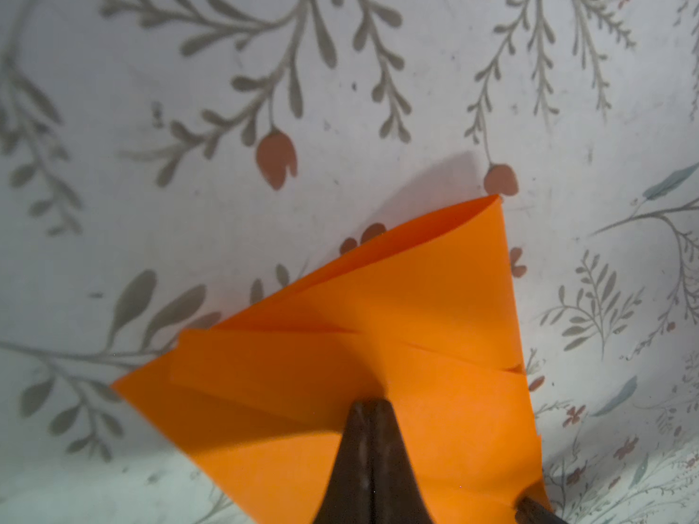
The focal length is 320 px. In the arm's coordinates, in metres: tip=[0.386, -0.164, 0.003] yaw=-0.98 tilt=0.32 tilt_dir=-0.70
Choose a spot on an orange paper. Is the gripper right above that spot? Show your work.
Orange paper: pixel (395, 326)
Going straight down, the gripper lands at: (367, 410)
Offset right in the image ~ 0.006 m
Offset up in the image ~ 0.029 m
Image right, in the arm's axes = (cos(yaw), sin(yaw)) = (cos(-0.98), sin(-0.98)) = (0.557, -0.830)
Image up, in the arm's axes = (-sin(yaw), cos(yaw)) = (0.830, 0.557)
Move = offset right * image right + offset up * image up = 0.006 * (0.557, -0.830) + 0.029 * (0.830, 0.557) = (0.027, 0.011) m
Target = tip + move = (0.386, -0.164) + (0.027, 0.011) = (0.413, -0.153) m
Length of the move = sqrt(0.027**2 + 0.011**2) = 0.029 m
Lined up (within 0.02 m)? 0.029 >= 0.02, so no
